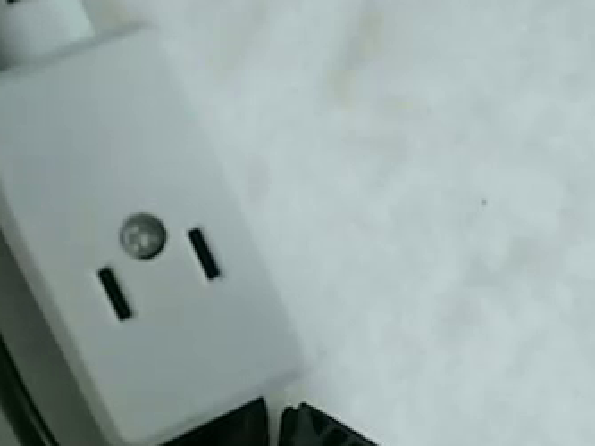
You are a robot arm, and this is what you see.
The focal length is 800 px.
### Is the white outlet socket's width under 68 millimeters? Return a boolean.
true

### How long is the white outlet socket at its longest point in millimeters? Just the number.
52

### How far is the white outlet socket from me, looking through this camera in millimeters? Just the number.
109

